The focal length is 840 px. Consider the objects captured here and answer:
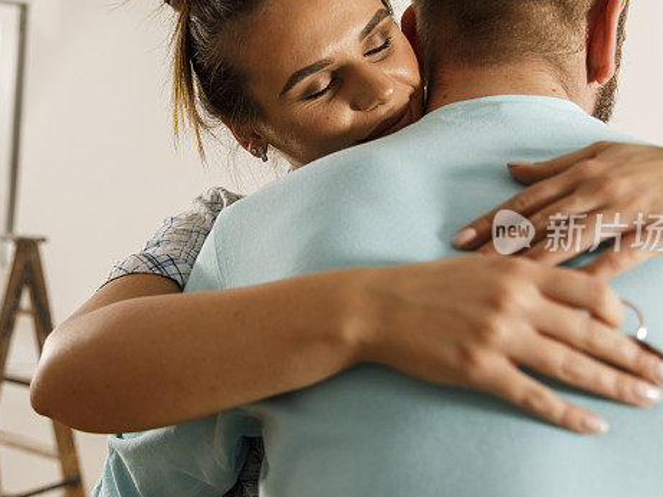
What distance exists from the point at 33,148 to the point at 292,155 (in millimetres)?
3132

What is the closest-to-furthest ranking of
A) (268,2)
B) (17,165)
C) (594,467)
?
(594,467), (268,2), (17,165)

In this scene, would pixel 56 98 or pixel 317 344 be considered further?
pixel 56 98

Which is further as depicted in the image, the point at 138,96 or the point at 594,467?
the point at 138,96

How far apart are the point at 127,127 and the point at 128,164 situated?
19 centimetres

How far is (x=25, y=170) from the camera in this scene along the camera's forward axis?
13.1 ft

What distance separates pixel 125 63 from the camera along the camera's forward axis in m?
4.22

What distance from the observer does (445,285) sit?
24.0 inches

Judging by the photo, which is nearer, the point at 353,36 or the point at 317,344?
the point at 317,344

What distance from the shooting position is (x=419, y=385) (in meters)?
0.61

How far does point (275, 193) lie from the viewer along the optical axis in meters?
0.69

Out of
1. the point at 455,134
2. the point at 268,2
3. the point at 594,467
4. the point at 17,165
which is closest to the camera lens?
the point at 594,467

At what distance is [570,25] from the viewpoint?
32.2 inches

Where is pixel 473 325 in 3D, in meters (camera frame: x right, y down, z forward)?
(0.10, 0.05, 0.59)

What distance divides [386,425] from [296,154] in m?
0.67

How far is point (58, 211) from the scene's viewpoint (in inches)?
160

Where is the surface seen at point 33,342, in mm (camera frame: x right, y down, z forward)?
(-1463, 466, 4006)

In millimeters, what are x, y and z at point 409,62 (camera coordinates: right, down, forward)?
(100, -244, 1111)

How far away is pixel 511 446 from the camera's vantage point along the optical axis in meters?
0.58

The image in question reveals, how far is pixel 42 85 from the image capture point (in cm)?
402

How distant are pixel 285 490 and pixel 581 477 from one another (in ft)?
0.70

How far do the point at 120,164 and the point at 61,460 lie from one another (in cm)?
171

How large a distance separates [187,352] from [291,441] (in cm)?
11
